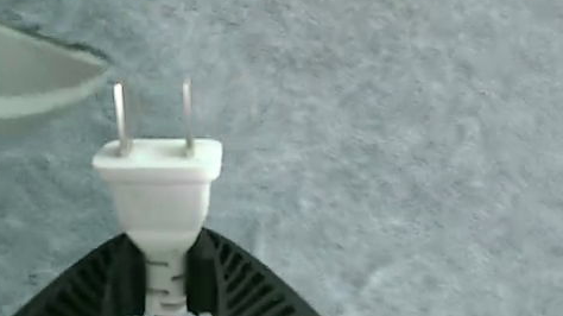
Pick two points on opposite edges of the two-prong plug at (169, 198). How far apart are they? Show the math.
Real size: about 2.3 cm
Endpoints: (106, 182), (208, 208)
Apparent size = sqrt((208 - 106)^2 + (208 - 182)^2) = 105 px
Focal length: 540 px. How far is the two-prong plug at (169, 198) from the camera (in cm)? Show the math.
Distance = focal length * real size / apparent size = 540 * 2.3 / 105 = 11.8 cm
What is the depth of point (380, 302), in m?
0.215
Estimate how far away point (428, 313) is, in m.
0.217
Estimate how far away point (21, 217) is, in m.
0.198
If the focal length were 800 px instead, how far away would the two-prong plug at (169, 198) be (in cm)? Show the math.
Distance = focal length * real size / apparent size = 800 * 2.3 / 105 = 17.5 cm
